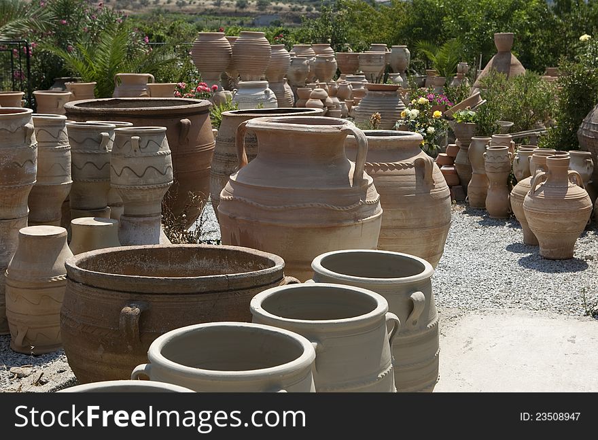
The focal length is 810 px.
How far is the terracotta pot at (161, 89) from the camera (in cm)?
770.3
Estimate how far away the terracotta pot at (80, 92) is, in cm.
885.2
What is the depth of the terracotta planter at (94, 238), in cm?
450.0
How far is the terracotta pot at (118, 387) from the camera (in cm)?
180.5
